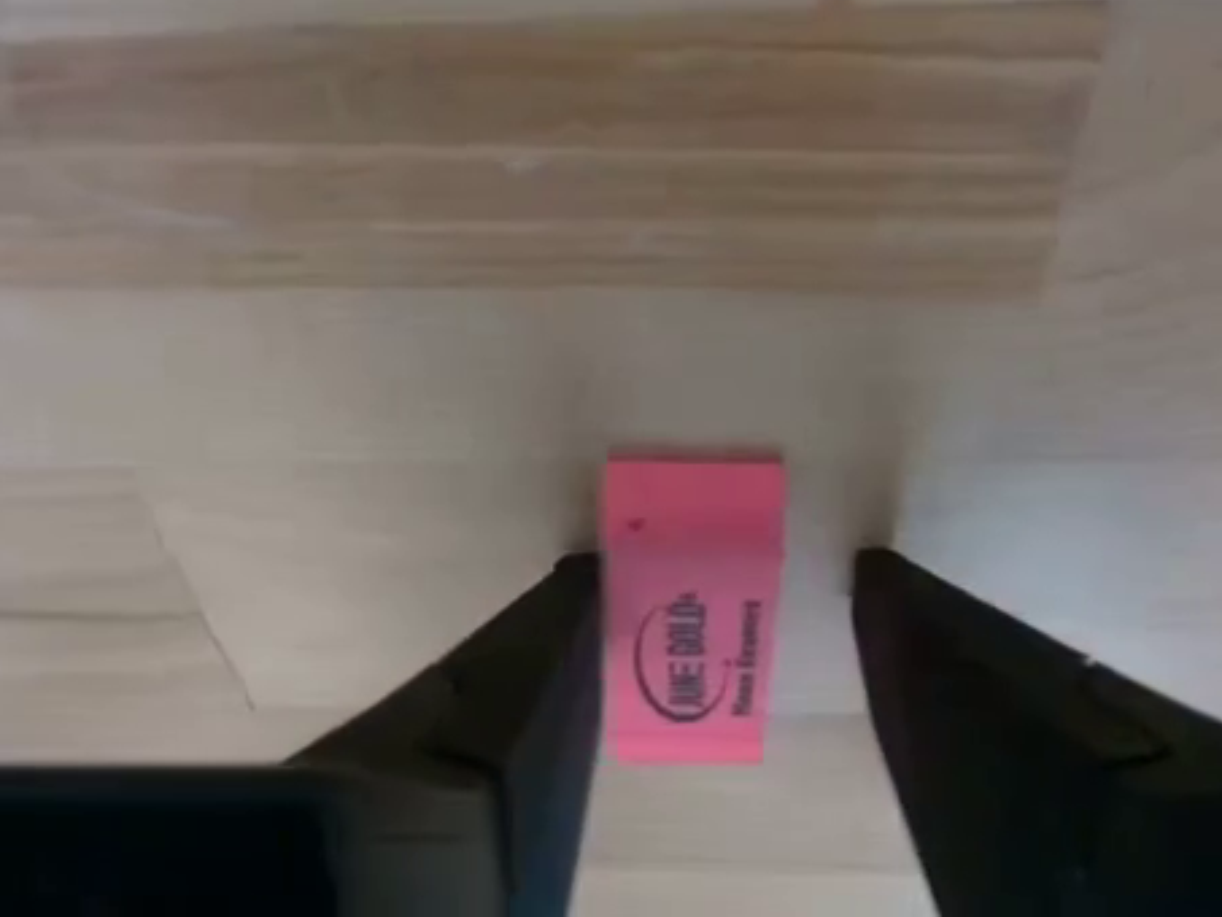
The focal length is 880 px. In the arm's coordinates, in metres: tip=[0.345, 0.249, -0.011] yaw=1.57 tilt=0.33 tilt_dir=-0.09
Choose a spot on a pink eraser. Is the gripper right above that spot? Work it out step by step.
Pink eraser: pixel (694, 594)
Where the gripper would land: (727, 584)
Error right in the picture ≈ -0.005 m
Error up in the picture ≈ 0.008 m
Picture right, in the arm's axes = (cos(yaw), sin(yaw)) = (cos(1.57), sin(1.57)) = (0.001, 1.000)
Picture up, in the arm's axes = (-sin(yaw), cos(yaw)) = (-1.000, 0.001)
Move = error right × picture right + error up × picture up = -0.005 × (0.001, 1.000) + 0.008 × (-1.000, 0.001) = (-0.008, -0.005) m
Target = tip + move = (0.345, 0.249) + (-0.008, -0.005) = (0.337, 0.244) m
Length of the move = √((-0.008)² + (-0.005)²) = 0.009 m
Lined up (within 0.02 m)? 0.009 < 0.02, so yes
